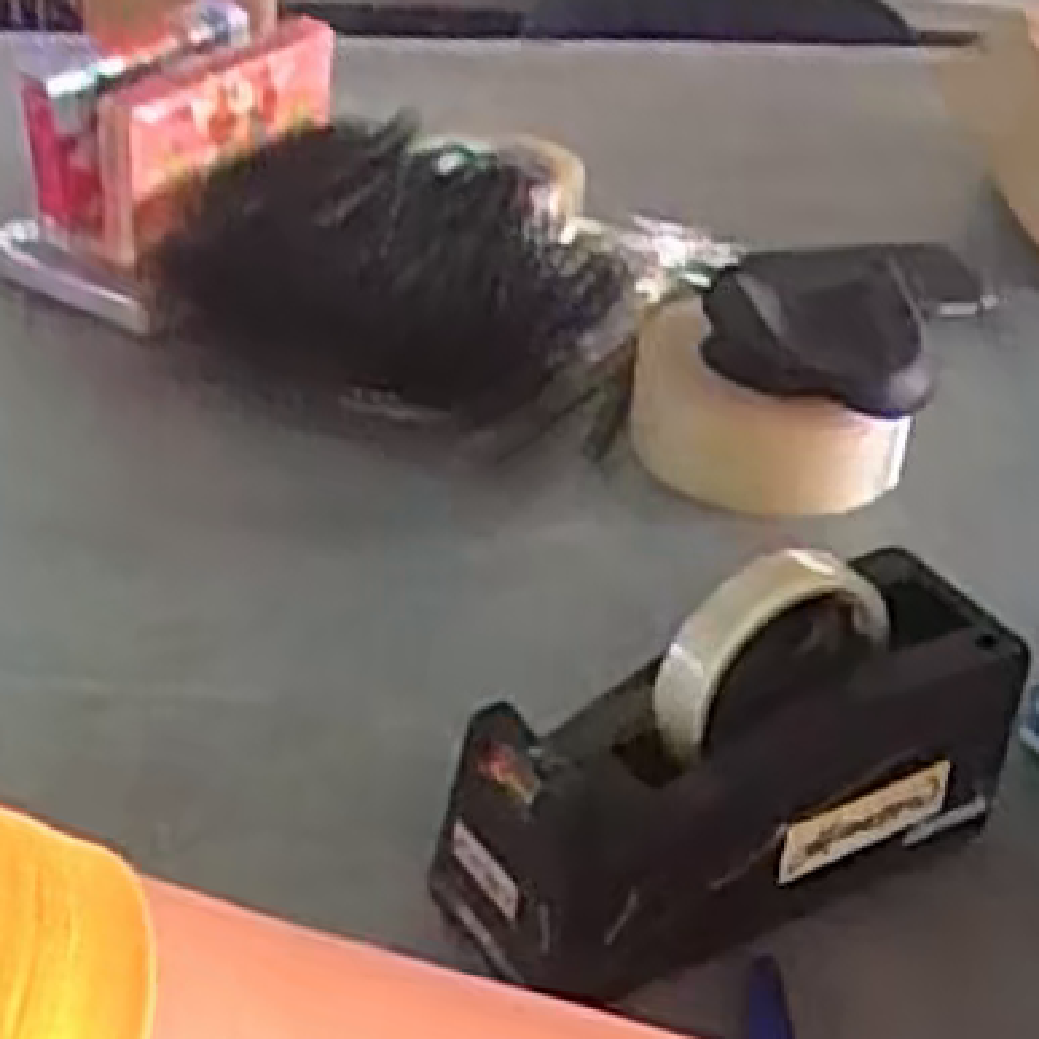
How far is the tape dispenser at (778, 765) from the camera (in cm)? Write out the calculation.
Edges: (433, 903), (1011, 630)
True size: about 21.7 cm
Size in pixels = sqrt((1011 - 433)^2 + (903 - 630)^2) = 639 px
Focal length: about 1950 px
Distance from the camera = focal length * true size / size in pixels = 1950 * 21.7 / 639 = 66.2 cm
